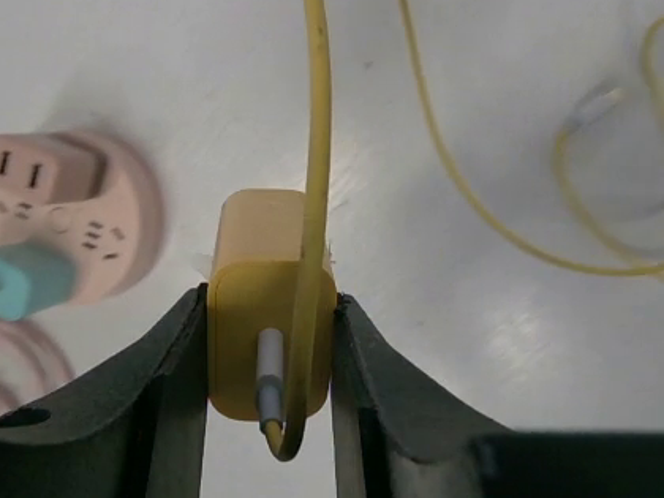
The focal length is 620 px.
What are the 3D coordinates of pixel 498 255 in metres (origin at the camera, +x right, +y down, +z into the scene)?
(0.088, 0.003, 0.334)

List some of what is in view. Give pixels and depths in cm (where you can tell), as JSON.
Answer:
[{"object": "small teal plug", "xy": [21, 279], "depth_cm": 30.8}, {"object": "round pink socket hub", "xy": [100, 199], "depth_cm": 34.4}, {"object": "yellow-orange square plug block", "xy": [267, 237], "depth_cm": 13.6}, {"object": "thin yellow cable", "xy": [437, 141]}]

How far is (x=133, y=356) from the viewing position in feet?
0.323

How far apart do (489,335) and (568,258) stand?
0.058 metres

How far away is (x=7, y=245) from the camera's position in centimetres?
33.2

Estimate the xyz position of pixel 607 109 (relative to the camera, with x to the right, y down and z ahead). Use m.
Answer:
(0.140, -0.071, 0.318)

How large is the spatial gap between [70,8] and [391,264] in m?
0.239

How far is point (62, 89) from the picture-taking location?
0.358 m

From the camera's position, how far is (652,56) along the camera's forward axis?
1.025 feet

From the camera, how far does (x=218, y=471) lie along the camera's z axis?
4.8cm

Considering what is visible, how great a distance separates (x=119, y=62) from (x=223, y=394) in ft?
1.031

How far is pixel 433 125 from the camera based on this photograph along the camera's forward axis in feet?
1.086

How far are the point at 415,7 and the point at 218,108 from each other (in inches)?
4.72

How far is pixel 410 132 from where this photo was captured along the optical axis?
1.093ft

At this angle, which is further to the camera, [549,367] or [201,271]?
[201,271]

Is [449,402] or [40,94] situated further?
[40,94]

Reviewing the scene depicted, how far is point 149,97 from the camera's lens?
0.351 m

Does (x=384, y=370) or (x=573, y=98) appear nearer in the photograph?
(x=384, y=370)
